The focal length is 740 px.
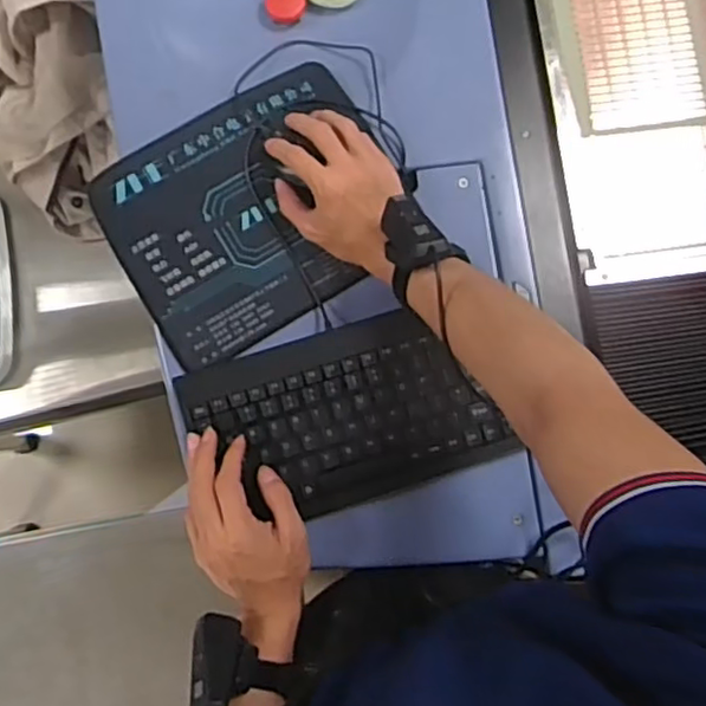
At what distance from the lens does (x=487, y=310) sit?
0.49m

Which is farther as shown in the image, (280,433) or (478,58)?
(478,58)

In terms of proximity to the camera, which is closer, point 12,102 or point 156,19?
point 156,19

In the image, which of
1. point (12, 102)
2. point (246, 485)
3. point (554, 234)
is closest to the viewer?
point (246, 485)

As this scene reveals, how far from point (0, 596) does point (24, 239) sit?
441 mm

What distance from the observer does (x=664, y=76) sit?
2.241 feet

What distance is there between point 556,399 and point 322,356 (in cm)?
25.7

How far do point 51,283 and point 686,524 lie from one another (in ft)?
2.70

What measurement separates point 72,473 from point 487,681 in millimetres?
1326

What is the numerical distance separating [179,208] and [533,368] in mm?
378

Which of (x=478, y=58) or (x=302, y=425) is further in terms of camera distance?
(x=478, y=58)

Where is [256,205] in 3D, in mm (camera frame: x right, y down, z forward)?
(-87, -133, 669)

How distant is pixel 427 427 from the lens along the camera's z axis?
62.9 cm

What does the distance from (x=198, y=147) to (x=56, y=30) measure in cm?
29.6

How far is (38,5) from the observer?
824mm

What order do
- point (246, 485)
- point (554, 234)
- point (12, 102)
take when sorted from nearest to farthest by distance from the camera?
point (246, 485) < point (554, 234) < point (12, 102)

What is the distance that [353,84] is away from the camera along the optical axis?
0.69 metres

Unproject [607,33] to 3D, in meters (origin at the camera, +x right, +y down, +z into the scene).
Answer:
(0.242, -0.304, 0.695)

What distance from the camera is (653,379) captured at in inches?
38.89

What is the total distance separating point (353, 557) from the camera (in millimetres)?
643

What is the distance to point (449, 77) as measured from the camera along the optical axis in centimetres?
68.6

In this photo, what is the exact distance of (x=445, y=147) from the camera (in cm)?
68.4

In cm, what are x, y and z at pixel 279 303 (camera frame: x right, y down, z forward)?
(-6.5, -4.4, 66.1)
